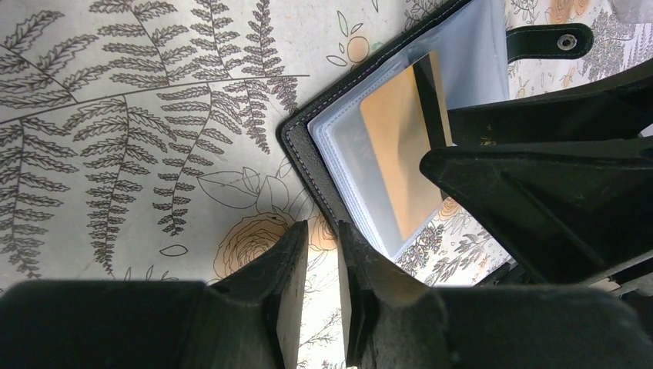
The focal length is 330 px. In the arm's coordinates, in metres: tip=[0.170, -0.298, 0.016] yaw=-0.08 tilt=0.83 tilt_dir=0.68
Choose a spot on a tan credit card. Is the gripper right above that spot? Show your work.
Tan credit card: pixel (390, 108)
Spot straight below the gripper: (312, 223)
Gap right in the image ≈ 0.037 m
Gap up in the image ≈ 0.052 m
Image right, in the arm's axes = (cos(yaw), sin(yaw)) = (cos(-0.08), sin(-0.08)) = (0.997, -0.080)
Image up, in the arm's axes = (-sin(yaw), cos(yaw)) = (0.080, 0.997)
Move = gap right × image right + gap up × image up = 0.037 × (0.997, -0.080) + 0.052 × (0.080, 0.997) = (0.041, 0.049) m
Target = tip + move = (0.170, -0.298) + (0.041, 0.049) = (0.211, -0.249) m
Distance to move = √(0.041² + 0.049²) = 0.064 m
Lined up (within 0.02 m)? 0.064 ≥ 0.02, so no
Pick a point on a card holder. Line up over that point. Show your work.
Card holder: pixel (450, 18)
Spot straight below the gripper: (312, 223)
Gap right in the image ≈ 0.084 m
Gap up in the image ≈ 0.094 m
Image right, in the arm's axes = (cos(yaw), sin(yaw)) = (cos(-0.08), sin(-0.08)) = (0.997, -0.080)
Image up, in the arm's axes = (-sin(yaw), cos(yaw)) = (0.080, 0.997)
Move = gap right × image right + gap up × image up = 0.084 × (0.997, -0.080) + 0.094 × (0.080, 0.997) = (0.091, 0.087) m
Target = tip + move = (0.170, -0.298) + (0.091, 0.087) = (0.261, -0.211) m
Distance to move = √(0.091² + 0.087²) = 0.126 m
Lined up before the move (within 0.02 m)? 0.126 ≥ 0.02, so no
